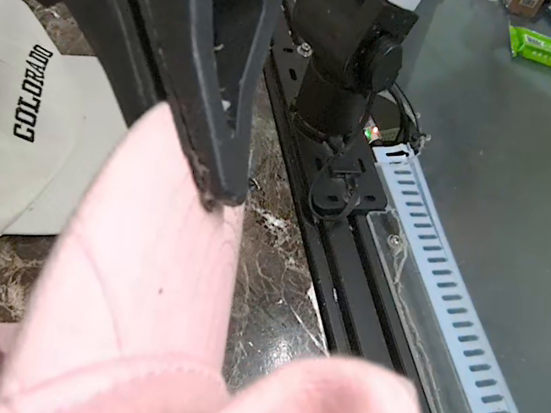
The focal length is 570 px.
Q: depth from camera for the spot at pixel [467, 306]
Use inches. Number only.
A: 17.9
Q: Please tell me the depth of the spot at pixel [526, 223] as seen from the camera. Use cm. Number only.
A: 52.7
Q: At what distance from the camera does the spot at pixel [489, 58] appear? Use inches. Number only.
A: 26.7
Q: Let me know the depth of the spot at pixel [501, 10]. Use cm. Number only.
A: 76.0
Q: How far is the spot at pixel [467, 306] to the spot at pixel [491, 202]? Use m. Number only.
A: 0.121
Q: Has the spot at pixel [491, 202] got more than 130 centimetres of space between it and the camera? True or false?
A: false
